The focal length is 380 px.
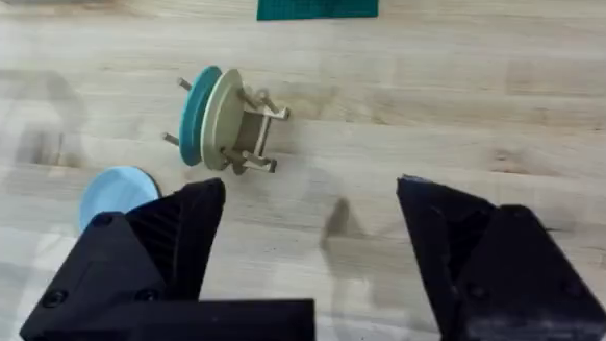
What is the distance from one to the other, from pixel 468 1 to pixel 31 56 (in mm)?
627

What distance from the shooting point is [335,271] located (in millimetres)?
440

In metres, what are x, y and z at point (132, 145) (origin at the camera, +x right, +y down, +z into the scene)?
(-0.231, -0.034, 0.519)

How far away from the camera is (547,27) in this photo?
17.26 inches

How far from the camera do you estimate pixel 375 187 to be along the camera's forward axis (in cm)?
44.7

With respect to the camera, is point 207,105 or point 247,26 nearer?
point 207,105

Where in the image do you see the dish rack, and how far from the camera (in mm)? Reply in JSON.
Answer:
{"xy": [244, 134], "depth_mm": 486}

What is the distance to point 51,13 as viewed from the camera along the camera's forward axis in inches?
23.04

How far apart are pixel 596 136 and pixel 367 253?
28.2 centimetres

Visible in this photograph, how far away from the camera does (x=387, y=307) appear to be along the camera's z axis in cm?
42.3

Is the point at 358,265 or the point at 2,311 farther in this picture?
the point at 2,311

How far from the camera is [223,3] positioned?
0.53m

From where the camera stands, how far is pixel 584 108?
41.6cm

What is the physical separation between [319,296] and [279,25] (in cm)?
34.9

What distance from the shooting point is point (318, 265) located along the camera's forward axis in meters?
0.45

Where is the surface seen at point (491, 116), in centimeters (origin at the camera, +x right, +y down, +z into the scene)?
(21.8, -6.3, 43.4)

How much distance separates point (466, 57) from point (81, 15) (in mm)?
554

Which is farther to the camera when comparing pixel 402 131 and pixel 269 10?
pixel 269 10

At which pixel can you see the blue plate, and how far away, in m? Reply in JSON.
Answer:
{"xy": [118, 195], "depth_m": 0.506}
